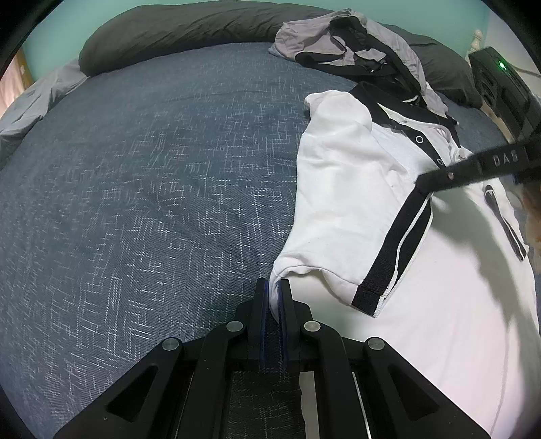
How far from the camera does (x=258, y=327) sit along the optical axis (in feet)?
0.265

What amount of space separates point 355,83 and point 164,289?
527 millimetres

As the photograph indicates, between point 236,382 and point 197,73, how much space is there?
49.8 cm

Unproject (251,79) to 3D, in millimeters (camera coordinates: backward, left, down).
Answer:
(-317, 33, -281)

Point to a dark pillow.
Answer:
(189, 30)

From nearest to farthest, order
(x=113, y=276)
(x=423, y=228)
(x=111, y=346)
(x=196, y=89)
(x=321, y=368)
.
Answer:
(x=321, y=368) < (x=111, y=346) < (x=113, y=276) < (x=423, y=228) < (x=196, y=89)

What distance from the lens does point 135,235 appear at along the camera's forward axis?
14.4cm

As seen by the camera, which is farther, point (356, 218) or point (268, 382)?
point (356, 218)

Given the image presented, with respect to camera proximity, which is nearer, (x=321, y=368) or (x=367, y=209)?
(x=321, y=368)

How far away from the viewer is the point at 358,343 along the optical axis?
0.071 m

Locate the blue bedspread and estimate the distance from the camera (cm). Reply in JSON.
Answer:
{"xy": [152, 176], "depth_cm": 17.8}

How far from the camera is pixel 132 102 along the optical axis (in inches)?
10.36

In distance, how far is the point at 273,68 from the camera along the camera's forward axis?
363mm

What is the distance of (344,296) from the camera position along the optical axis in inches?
5.08

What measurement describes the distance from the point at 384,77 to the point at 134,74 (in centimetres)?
65.5

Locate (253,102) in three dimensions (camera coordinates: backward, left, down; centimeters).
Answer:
(-26.3, 2.3, -18.5)

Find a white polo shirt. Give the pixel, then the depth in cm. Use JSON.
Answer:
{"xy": [344, 188], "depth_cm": 15.8}

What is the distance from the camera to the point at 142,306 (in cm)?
11.8

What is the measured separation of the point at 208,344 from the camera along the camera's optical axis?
67mm

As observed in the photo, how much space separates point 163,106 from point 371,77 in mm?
463
